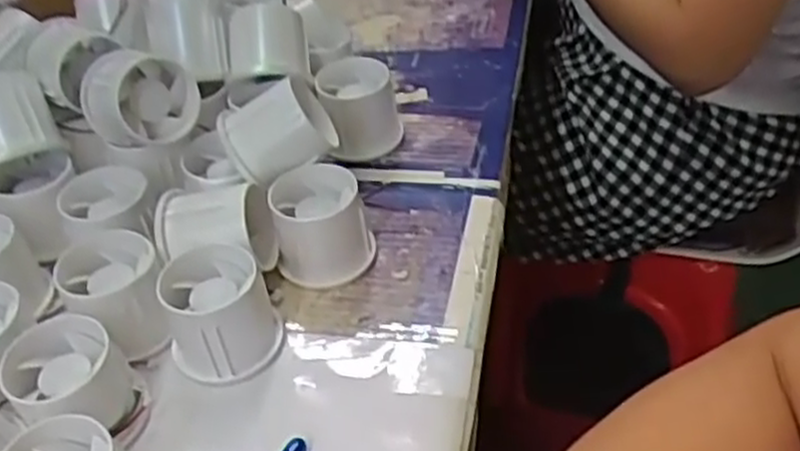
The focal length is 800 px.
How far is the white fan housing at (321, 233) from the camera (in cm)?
45.6
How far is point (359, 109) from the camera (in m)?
0.513
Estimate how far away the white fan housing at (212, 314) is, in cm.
41.1
